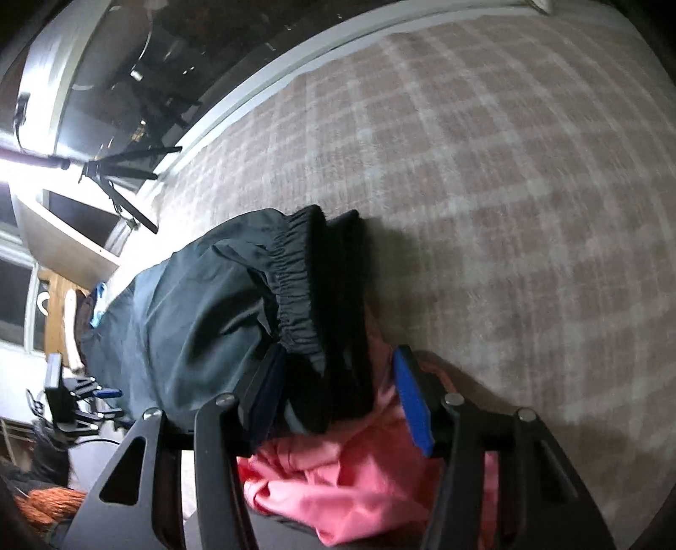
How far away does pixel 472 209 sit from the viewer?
109mm

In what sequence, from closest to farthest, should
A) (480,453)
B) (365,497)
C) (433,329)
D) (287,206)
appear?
1. (480,453)
2. (365,497)
3. (433,329)
4. (287,206)

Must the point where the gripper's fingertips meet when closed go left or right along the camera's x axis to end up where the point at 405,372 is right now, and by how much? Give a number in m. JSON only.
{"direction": "right", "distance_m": 0.025}

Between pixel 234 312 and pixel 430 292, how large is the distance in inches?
4.17

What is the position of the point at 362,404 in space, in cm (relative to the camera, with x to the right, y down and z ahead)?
(1.0, 5.2, 10.2)

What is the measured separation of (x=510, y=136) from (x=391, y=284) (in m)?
0.110

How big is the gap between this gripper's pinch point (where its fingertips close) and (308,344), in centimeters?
2.7

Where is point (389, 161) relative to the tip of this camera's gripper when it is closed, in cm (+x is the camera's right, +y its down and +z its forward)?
(2.9, -10.7, 1.0)

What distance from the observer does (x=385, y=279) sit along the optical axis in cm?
12.7

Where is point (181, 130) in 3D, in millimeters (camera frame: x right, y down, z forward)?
(-252, -243, 308)

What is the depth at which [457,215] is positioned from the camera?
0.113 meters

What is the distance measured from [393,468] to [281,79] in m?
0.363

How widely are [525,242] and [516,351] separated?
4.8 centimetres

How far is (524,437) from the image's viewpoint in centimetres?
5.0

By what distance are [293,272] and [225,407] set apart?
6.6 cm

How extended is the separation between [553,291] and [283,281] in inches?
4.85

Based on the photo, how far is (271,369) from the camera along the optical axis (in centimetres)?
9.4

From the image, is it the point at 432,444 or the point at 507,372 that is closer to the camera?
the point at 432,444

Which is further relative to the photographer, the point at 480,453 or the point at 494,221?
the point at 494,221

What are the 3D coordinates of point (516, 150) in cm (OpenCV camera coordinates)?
(9.6, -7.0, 10.2)

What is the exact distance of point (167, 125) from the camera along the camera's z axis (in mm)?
290

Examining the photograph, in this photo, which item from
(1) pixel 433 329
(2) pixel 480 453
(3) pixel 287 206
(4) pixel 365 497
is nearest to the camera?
(2) pixel 480 453

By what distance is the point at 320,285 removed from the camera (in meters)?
0.114

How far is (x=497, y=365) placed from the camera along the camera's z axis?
0.090 meters

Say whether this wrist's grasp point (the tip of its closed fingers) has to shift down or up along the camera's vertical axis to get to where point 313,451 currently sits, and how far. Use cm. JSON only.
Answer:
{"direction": "down", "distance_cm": 4.2}

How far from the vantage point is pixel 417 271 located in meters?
0.119

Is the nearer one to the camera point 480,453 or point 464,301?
point 480,453
